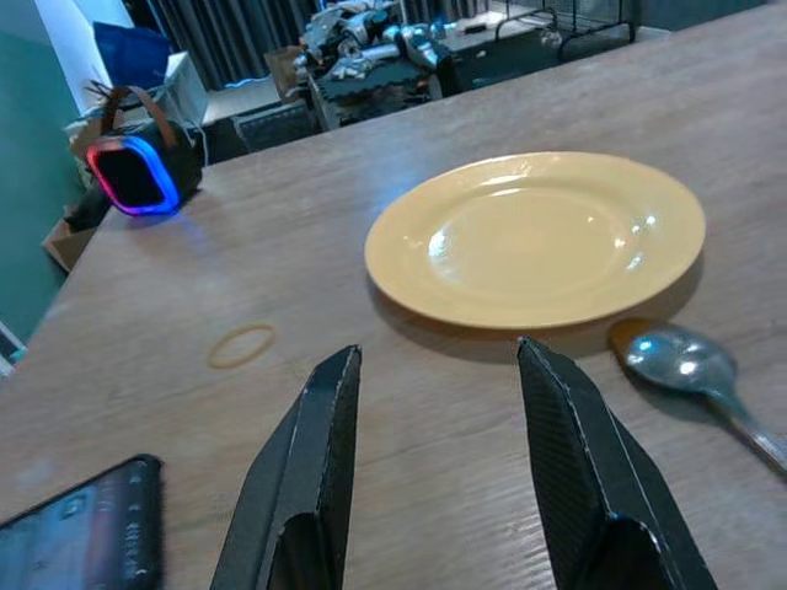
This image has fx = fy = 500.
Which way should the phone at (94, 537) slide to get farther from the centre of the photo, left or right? Left.
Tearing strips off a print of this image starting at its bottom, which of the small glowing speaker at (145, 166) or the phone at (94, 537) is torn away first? The phone.
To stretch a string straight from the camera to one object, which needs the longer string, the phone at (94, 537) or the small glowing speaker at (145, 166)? The small glowing speaker.
